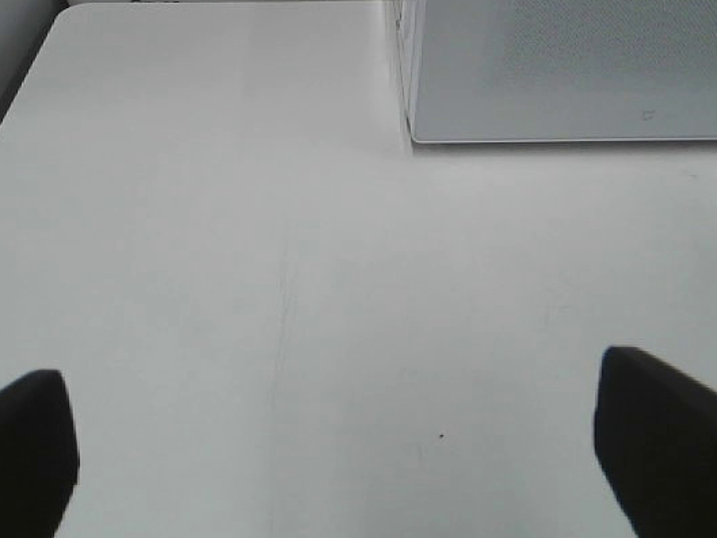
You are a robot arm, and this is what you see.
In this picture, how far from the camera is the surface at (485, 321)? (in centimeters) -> approx. 43.7 centimeters
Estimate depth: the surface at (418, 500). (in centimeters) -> approx. 36.5 centimeters
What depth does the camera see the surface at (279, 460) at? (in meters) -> approx. 0.379 meters
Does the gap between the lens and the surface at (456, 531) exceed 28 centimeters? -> yes
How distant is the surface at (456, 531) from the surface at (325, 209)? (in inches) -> approx. 9.6 inches
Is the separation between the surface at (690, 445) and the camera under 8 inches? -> yes
